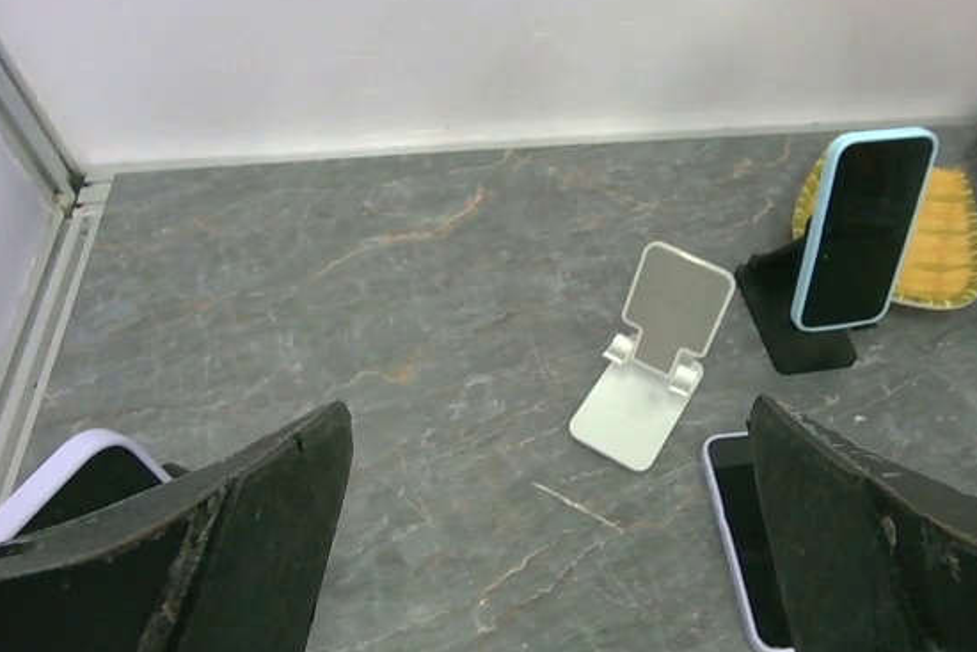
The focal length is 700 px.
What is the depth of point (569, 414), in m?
0.519
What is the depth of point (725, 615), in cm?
43.6
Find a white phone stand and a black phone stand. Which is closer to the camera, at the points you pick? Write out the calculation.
White phone stand: at (626, 418), depth ≈ 51.1 cm
Black phone stand: at (768, 276), depth ≈ 60.1 cm
Comparison: 51.1 < 60.1
Closer: white phone stand
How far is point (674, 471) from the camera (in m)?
0.495
